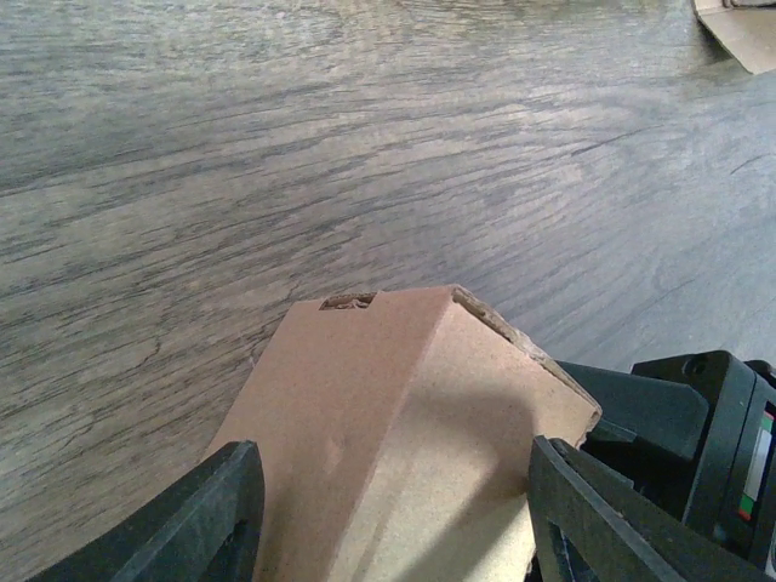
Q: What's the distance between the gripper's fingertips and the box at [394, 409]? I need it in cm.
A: 1.7 cm.
